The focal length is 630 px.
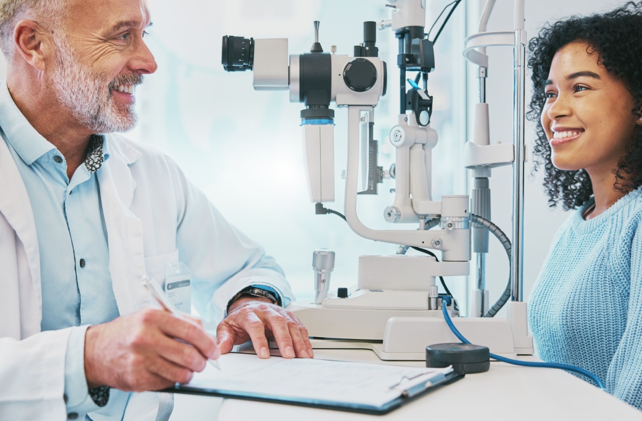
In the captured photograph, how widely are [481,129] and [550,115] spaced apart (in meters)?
0.15

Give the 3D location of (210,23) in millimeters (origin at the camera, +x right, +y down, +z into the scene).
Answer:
(-389, -656, 2184)

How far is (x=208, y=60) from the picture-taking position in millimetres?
2177

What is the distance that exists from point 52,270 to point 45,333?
331 mm

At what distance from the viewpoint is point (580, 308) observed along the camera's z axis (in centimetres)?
117

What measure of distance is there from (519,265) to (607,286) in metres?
0.17

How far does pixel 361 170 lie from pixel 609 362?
58cm

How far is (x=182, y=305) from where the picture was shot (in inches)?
51.8

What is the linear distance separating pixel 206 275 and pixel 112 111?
43 cm

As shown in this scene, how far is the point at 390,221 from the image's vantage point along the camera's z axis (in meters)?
1.23

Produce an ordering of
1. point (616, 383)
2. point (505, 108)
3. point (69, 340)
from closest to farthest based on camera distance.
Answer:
point (69, 340) → point (616, 383) → point (505, 108)

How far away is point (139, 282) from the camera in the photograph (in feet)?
3.82

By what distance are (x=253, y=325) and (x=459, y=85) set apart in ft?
5.14

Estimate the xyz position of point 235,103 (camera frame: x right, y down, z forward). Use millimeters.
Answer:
(-300, -374, 2183)

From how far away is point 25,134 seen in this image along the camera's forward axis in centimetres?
112

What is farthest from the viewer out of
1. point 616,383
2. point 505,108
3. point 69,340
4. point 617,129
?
point 505,108

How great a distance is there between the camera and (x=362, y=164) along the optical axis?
1.28 m

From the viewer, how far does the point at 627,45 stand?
1.28 meters

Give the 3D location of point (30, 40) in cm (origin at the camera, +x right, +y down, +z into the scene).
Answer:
(-56, -33, 119)

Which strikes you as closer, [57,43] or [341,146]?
[57,43]

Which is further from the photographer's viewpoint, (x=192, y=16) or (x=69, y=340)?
(x=192, y=16)

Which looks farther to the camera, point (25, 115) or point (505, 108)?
point (505, 108)

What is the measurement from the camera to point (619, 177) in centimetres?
127
